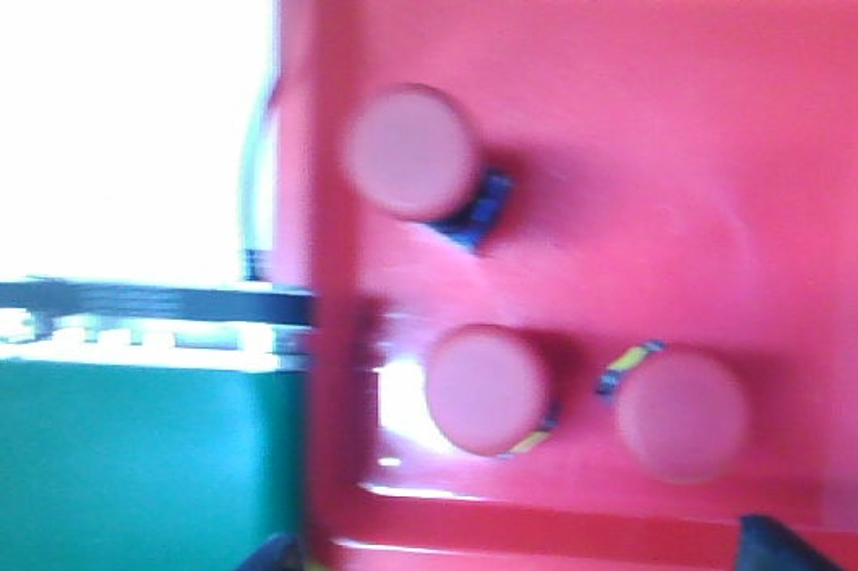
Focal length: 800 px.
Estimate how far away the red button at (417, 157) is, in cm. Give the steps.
True span ≈ 3.9 cm
Edge pixels: (365, 106), (464, 204)
Apparent span = √((464 - 365)² + (204 - 106)²) = 139 px
Distance = focal length · true span / apparent span = 800 · 3.9 / 139 = 22.4 cm
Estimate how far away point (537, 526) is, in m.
0.292
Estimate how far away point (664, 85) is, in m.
0.296
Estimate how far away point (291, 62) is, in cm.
27.4
